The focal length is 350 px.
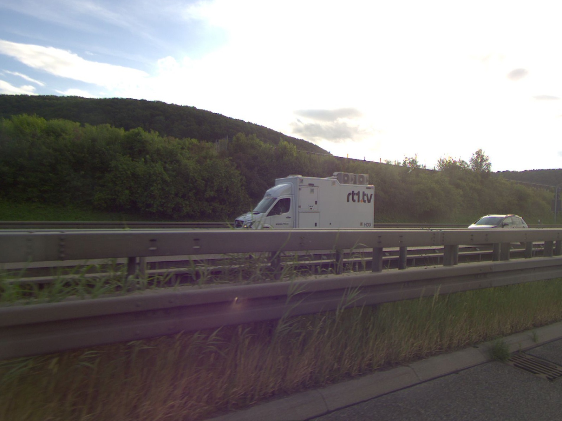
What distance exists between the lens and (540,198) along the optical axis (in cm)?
5224

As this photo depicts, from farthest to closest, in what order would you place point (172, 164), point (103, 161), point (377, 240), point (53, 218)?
1. point (172, 164)
2. point (103, 161)
3. point (53, 218)
4. point (377, 240)

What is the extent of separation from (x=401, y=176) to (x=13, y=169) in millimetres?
34209

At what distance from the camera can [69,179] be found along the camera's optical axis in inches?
825

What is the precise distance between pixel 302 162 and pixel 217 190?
8011 millimetres

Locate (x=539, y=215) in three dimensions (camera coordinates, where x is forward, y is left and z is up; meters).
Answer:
(50.00, -39.06, -0.67)

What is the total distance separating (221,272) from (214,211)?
68.8 feet

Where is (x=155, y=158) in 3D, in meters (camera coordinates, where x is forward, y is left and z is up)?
(24.02, 8.49, 3.39)

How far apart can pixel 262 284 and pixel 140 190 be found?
68.7 feet

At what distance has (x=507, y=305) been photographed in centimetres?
431

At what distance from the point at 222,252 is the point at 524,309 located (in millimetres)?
3973

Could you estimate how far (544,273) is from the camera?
16.7ft

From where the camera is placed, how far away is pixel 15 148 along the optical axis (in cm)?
1991

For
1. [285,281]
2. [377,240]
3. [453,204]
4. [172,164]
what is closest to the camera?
[285,281]

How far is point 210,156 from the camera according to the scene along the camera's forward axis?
2542 centimetres

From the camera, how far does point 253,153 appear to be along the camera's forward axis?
96.1 ft

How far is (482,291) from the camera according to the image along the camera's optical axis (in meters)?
4.53

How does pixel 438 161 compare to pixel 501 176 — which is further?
pixel 501 176

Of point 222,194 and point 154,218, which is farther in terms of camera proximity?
point 222,194

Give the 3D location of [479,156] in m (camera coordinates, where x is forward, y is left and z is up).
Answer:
(49.71, -29.42, 7.73)

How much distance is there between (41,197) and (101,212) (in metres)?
3.34

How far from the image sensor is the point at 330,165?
1194 inches

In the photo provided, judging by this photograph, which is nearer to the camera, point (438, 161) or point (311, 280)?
point (311, 280)
